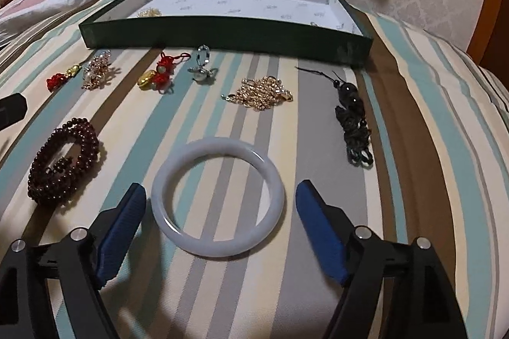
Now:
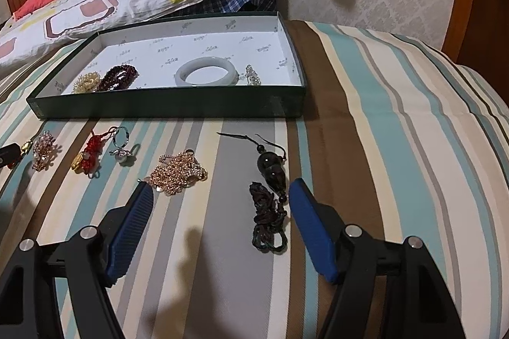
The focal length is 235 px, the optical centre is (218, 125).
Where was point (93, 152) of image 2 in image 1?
[167, 69]
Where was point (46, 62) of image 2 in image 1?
[88, 8]
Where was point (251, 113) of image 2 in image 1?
[323, 56]
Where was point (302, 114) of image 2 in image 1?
[364, 65]
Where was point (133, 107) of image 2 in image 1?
[206, 37]
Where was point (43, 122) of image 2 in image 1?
[93, 50]
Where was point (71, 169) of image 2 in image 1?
[136, 85]
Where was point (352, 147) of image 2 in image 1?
[407, 98]
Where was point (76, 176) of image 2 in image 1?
[142, 93]
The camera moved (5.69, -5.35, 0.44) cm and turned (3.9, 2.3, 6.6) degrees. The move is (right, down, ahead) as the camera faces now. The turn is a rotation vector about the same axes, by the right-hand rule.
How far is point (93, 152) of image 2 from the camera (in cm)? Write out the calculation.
Match in image 1: (167, 69)
Lens distortion: too large to triangulate
Depth by eye ≈ 19.4 cm
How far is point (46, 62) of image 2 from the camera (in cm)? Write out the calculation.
Match in image 1: (88, 8)
Lens distortion: too large to triangulate
Depth by eye ≈ 42.6 cm
